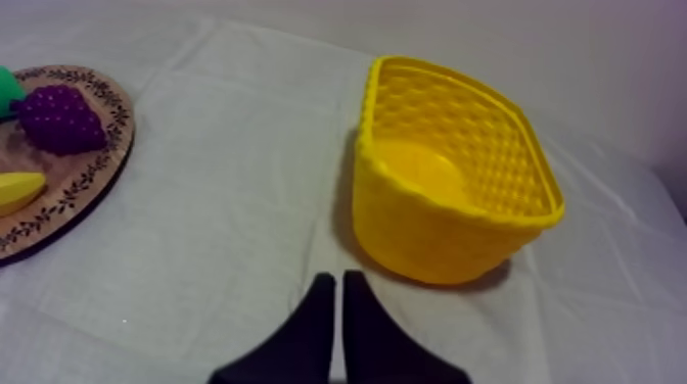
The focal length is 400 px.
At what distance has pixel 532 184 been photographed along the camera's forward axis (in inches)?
13.72

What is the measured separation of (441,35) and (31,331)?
64.1 cm

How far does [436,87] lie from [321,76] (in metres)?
0.176

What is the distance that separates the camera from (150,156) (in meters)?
0.343

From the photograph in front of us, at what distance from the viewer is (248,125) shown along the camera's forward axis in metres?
0.414

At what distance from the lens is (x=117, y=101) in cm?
36.9

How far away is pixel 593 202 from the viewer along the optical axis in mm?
515

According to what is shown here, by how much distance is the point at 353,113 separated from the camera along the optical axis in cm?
48.2

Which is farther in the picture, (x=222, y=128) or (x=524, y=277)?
(x=222, y=128)

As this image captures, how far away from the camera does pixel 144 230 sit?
0.948 feet

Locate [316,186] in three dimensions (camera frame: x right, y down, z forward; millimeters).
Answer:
(-37, -7, 380)

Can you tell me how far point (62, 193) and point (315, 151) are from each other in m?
0.256

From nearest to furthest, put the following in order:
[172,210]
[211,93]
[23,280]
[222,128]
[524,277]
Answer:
1. [23,280]
2. [172,210]
3. [524,277]
4. [222,128]
5. [211,93]

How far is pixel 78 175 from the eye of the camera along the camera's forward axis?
29.4 cm

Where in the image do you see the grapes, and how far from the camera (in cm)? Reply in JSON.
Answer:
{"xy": [60, 116], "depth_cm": 28.9}

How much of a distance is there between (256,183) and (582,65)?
1.921 ft

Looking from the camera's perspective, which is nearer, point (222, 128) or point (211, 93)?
point (222, 128)

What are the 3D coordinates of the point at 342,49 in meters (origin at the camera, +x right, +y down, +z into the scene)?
(-0.019, -0.227, 0.600)
